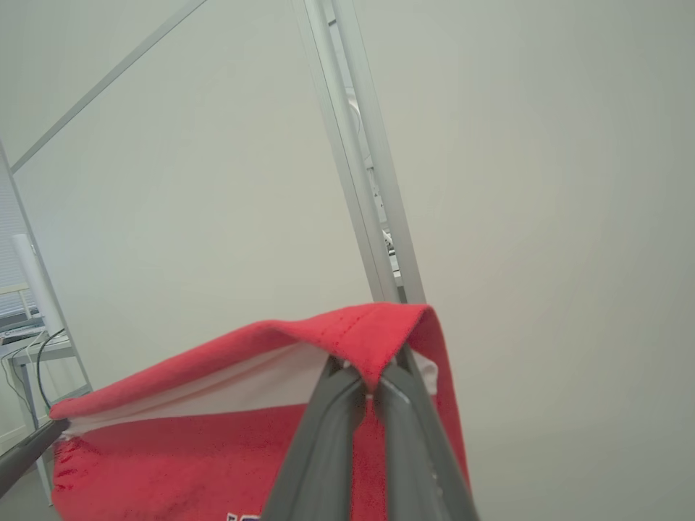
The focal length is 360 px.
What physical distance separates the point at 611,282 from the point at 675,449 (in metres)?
0.211

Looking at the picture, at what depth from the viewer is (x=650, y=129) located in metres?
0.341

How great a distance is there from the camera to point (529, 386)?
0.449m

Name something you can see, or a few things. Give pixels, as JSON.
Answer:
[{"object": "garment", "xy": [208, 449]}]

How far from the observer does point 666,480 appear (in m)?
0.373

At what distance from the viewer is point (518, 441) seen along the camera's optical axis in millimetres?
471

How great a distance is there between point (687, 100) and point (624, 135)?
57 mm

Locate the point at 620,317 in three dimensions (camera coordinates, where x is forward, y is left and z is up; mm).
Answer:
(378, -306, -63)

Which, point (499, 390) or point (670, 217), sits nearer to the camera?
point (670, 217)

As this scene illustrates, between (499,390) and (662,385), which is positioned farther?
(499,390)

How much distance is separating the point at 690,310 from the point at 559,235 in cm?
14.9

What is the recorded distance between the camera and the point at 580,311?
1.314ft

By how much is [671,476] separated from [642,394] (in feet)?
0.356

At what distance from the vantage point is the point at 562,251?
0.402 m

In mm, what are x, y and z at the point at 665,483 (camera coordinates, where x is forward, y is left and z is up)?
(374, -379, -264)

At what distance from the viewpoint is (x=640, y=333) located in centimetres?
36.9

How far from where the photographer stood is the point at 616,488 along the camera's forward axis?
1.333ft
